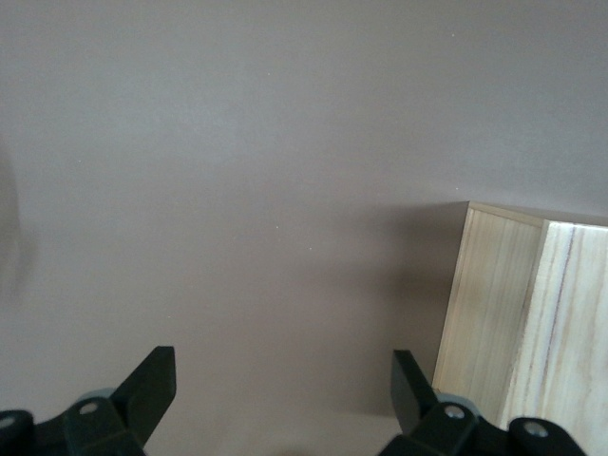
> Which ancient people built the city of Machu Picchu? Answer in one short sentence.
The Inca built Machu Picchu.
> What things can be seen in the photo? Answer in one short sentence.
A pale wooden box-like object, two black gripper fingers and a plain greyish surface are in view.
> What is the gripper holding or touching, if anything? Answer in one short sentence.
The gripper doesn't appear to be holding anything, and its fingers are apart.
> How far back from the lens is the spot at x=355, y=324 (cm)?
64.9
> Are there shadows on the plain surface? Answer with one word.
Yes
